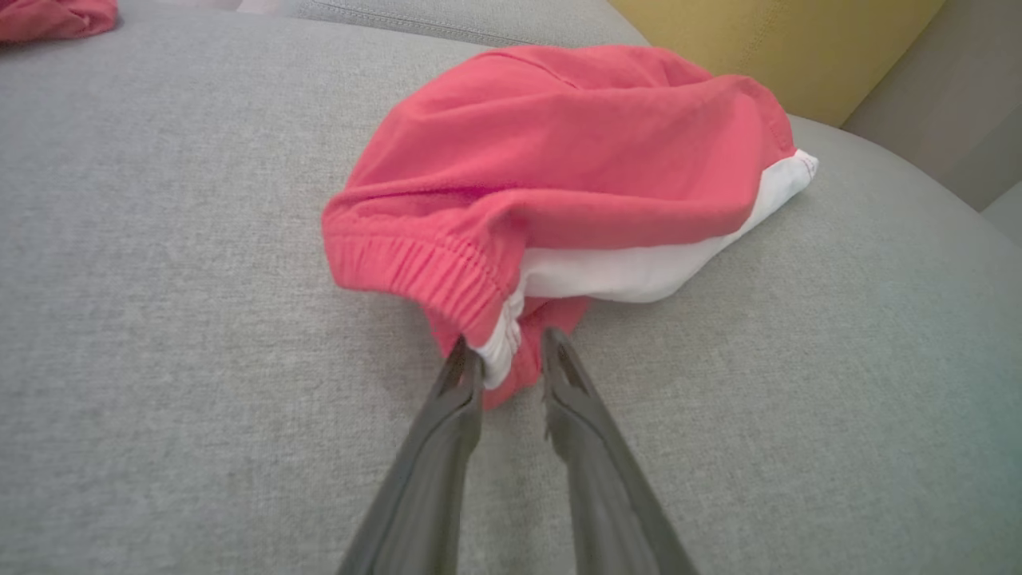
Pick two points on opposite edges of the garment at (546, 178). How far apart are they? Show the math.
Real span ≈ 10.2 cm
Opposite edges: (467, 60), (631, 302)
Apparent span = √((631 − 467)² + (302 − 60)²) = 292 px
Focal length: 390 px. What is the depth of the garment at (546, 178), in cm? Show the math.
Depth = focal length × real span / apparent span = 390 × 10.2 / 292 = 13.6 cm
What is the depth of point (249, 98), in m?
0.189
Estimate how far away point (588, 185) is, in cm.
13.6
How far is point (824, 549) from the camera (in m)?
0.131
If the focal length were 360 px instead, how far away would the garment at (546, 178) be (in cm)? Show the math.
Depth = focal length × real span / apparent span = 360 × 10.2 / 292 = 12.6 cm
